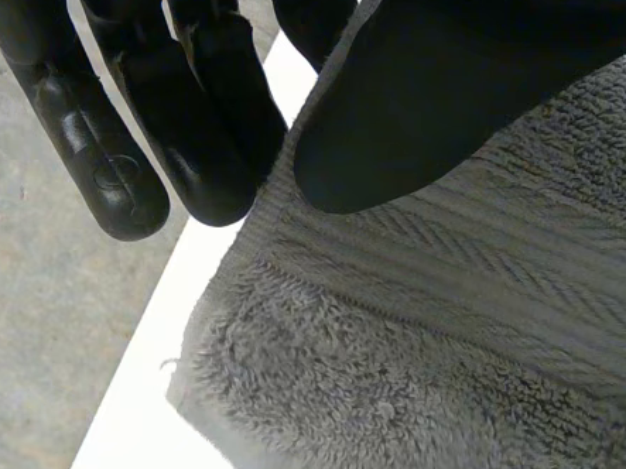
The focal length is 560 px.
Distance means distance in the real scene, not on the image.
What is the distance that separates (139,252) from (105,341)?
9.5 cm

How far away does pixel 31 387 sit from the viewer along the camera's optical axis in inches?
20.30

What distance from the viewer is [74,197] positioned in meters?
0.511

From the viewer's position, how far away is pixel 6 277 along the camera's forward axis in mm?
494

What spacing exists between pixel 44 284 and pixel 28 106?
16.5 cm

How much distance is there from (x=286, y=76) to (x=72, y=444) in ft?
1.364

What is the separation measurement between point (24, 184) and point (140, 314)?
6.56 inches

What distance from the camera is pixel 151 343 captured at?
1.662 ft

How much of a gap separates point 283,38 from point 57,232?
292 mm

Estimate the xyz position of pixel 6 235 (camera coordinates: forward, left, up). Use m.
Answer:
(0.489, 0.280, -0.001)

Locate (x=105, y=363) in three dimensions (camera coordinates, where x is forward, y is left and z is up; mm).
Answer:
(543, 208, -129)

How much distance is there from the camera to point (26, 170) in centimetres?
49.0

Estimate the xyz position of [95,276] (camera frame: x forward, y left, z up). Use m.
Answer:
(0.529, 0.212, -0.041)

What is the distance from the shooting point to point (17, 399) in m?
0.511

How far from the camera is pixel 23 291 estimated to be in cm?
50.2

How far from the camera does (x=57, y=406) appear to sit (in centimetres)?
52.8

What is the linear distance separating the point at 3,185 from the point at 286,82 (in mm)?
273

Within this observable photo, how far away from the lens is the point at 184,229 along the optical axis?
558 mm
